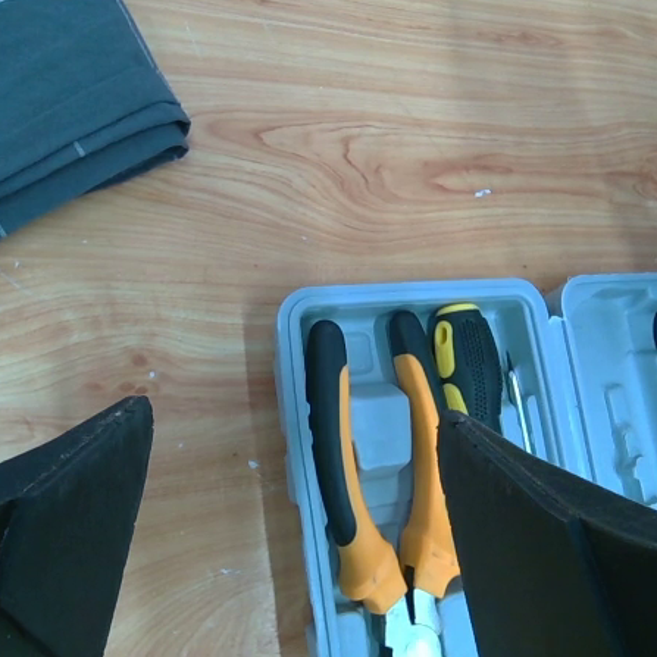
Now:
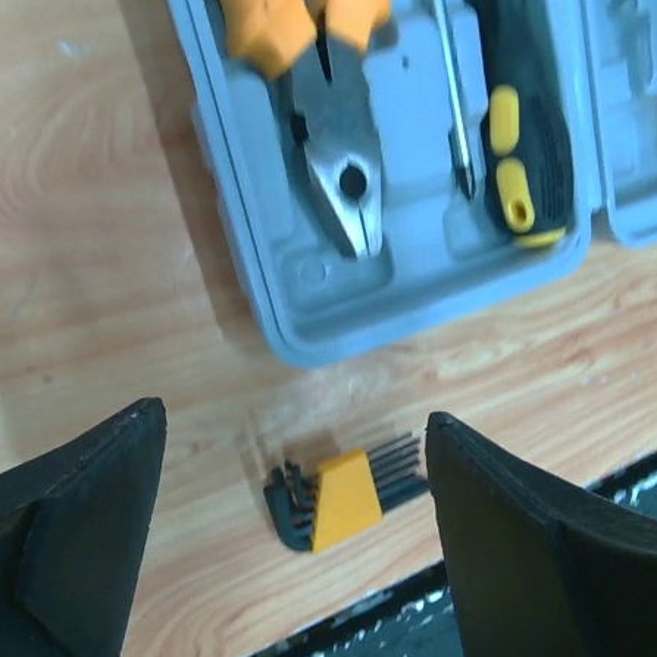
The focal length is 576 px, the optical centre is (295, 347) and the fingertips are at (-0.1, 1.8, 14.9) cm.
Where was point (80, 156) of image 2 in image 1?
[217, 652]
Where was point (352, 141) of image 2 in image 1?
out of view
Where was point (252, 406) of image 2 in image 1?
out of view
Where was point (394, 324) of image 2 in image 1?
out of view
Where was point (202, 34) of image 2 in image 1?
[323, 572]
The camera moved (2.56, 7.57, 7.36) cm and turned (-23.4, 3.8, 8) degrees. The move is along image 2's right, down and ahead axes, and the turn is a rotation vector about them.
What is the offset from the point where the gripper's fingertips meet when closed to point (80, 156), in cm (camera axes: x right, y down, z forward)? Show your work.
Same point in image 1: (217, 652)
Lens distortion: small
With the camera's turn undone = (217, 652) rotated by (23.4, -3.8, -8) degrees = (212, 403)
Parallax in y = 403 − 156 = 247 px
Pixels from centre = 403 − 347 = 56 px
Depth = (focal length × move down − pixels from centre × move ahead) / parallax = (576 × 7.57 − 56 × 7.36) / 247 = (4360.32 − 412.16) / 247 = 3948.16 / 247 = 16.0 cm
Right of the camera = (x − centre x) × depth / focal length = (80 − 295) × 16.0 / 576 = -6.0 cm
Down from the camera = (y − centre y) × depth / focal length = (156 − 347) × 16.0 / 576 = -5.3 cm
Offset = (right, down, depth) − fingertips = (-6.0, -5.3, 16.0) − (-0.1, 1.8, 14.9) = (-5.9, -7.1, 1.1) cm
Between the fingers? no
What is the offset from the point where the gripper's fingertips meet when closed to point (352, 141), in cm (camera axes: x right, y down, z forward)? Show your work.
Same point in image 1: out of view, so can't triangulate
Depth ≈ 15.9 cm
Right of the camera = (x − centre x) × depth / focal length = (352 − 295) × 15.9 / 576 = 1.6 cm
Down from the camera = (y − centre y) × depth / focal length = (141 − 347) × 15.9 / 576 = -5.7 cm
Offset = (right, down, depth) − fingertips = (1.6, -5.7, 15.9) − (-0.1, 1.8, 14.9) = (1.7, -7.5, 1.0) cm
Between the fingers? no
